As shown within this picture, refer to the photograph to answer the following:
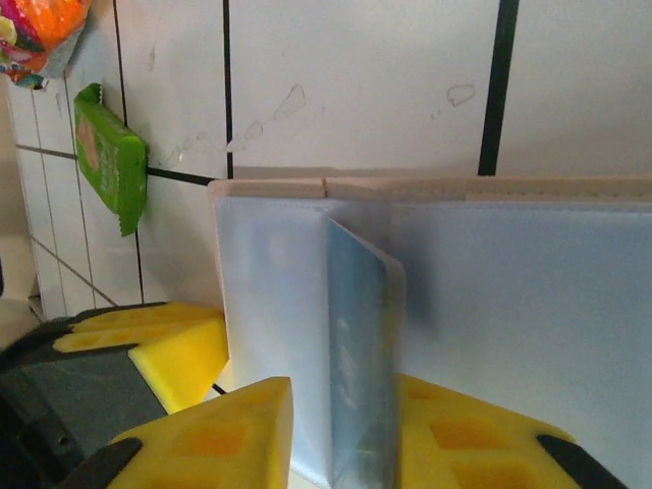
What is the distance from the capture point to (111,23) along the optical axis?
0.679 ft

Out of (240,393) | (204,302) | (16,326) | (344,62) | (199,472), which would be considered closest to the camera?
(199,472)

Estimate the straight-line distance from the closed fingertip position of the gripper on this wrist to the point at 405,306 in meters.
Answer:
0.028

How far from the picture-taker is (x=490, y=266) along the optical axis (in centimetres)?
8.4

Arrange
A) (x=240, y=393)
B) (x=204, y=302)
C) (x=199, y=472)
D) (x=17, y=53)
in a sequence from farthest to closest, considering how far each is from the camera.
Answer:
(x=17, y=53) → (x=204, y=302) → (x=240, y=393) → (x=199, y=472)

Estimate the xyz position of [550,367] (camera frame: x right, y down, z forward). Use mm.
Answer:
(44, 23, 78)

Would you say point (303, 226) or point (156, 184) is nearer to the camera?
point (303, 226)

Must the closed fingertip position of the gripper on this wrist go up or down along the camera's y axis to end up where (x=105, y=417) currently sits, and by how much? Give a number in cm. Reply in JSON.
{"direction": "down", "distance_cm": 2.4}

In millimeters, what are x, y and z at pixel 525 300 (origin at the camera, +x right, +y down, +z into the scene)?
(40, 10, 80)

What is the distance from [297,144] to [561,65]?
0.244ft

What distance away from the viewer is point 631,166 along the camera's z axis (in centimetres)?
7.0

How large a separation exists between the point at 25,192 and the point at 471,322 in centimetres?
50.3

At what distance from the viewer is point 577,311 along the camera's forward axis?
7.4 cm

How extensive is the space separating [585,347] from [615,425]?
0.014 meters

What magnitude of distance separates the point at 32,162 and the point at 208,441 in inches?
16.98

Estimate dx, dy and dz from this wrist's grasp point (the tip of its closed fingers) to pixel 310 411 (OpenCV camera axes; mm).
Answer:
(-7, 17, 34)

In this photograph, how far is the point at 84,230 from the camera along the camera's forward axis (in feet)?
1.007

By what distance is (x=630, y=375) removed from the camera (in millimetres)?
70

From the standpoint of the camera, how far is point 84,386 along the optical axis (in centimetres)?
13.4

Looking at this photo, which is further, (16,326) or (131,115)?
(16,326)

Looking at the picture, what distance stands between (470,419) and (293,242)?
0.067m

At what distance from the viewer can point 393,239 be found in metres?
0.100

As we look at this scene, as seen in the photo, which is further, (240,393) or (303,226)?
(303,226)

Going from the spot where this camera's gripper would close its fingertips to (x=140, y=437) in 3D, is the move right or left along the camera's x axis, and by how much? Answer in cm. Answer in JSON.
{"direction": "left", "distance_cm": 3.3}

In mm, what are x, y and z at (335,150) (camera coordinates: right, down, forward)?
(3, -29, 117)

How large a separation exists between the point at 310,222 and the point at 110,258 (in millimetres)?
217

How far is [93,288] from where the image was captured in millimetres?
318
